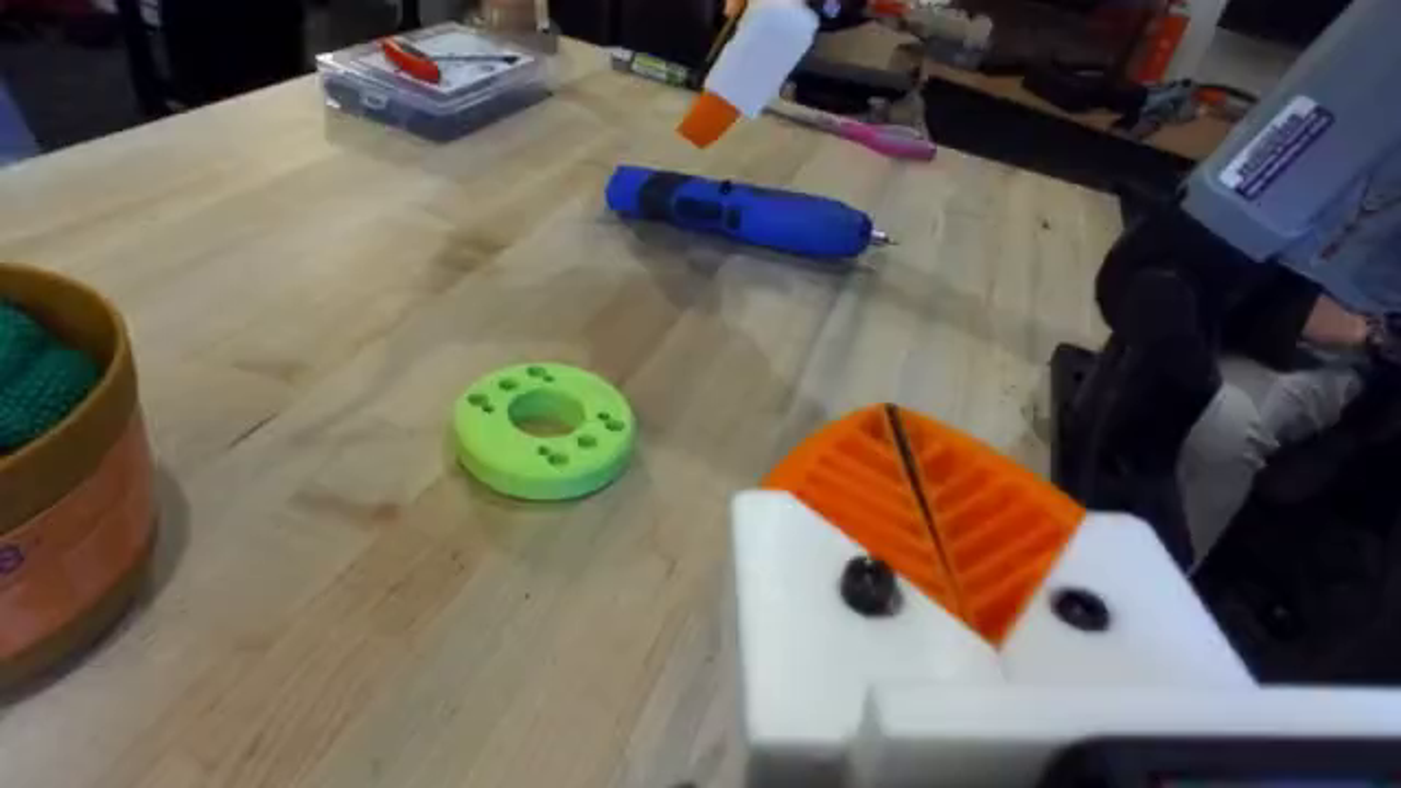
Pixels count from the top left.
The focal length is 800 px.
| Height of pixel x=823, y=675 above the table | 21.5 cm. |
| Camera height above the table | 28.0 cm. |
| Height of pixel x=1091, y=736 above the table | 22.4 cm. |
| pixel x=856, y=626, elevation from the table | 21.4 cm. |
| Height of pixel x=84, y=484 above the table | 7.6 cm. |
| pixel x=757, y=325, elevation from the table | 0.0 cm. |
